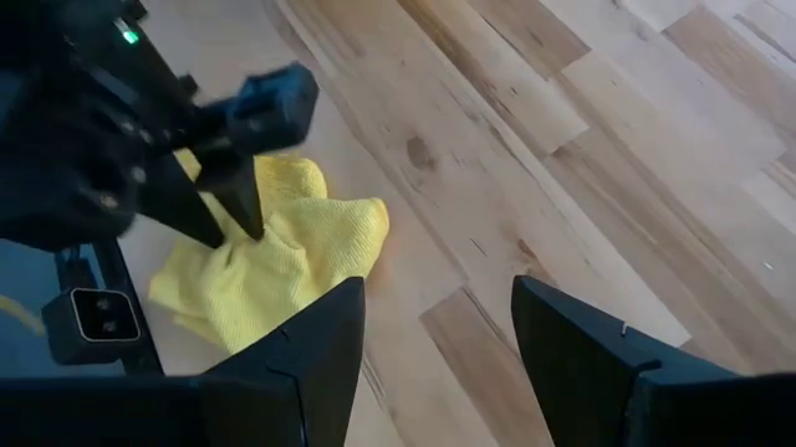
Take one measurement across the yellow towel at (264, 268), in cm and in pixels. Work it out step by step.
Physical size ~ 13.8 cm
Edge pixels: (219, 343), (321, 175)
Size in pixels = sqrt((321 - 219)**2 + (343 - 175)**2) = 197 px
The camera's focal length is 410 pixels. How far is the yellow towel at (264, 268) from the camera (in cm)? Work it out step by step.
Distance from the camera = focal length * physical size / size in pixels = 410 * 13.8 / 197 = 28.7 cm
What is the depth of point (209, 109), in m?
0.211
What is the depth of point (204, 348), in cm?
29.9
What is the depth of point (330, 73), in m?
0.349
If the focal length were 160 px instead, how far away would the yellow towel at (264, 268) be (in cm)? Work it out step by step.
Distance from the camera = focal length * physical size / size in pixels = 160 * 13.8 / 197 = 11.2 cm
